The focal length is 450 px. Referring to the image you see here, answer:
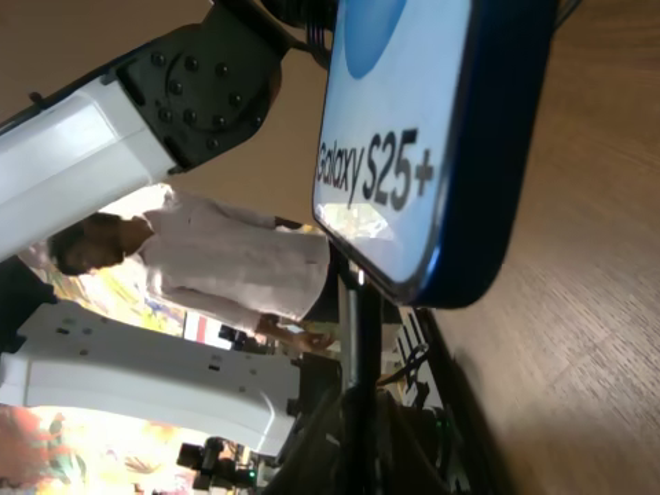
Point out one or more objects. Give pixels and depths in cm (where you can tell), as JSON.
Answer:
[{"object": "phone", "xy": [418, 138]}, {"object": "charger", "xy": [359, 345], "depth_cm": 9.3}]

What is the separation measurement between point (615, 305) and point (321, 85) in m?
0.633

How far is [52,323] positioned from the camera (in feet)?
1.078

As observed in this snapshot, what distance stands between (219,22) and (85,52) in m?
0.698

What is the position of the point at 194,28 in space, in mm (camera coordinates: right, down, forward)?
(-60, -99, 205)

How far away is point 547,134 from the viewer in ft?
1.274

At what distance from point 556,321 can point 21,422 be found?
3.669m

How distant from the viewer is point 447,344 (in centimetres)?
48.4

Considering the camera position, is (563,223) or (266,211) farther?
(266,211)

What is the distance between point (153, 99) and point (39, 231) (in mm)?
106

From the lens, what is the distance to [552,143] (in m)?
0.378

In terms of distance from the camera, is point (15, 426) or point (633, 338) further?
point (15, 426)

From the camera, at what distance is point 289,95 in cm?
78.9

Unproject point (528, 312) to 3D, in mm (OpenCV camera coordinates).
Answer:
(164, 54, 355)

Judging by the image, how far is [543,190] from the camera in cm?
37.5

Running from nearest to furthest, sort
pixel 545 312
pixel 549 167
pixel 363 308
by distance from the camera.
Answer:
pixel 363 308, pixel 545 312, pixel 549 167

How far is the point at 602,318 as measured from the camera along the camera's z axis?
0.276 meters

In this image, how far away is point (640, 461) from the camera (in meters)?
0.228
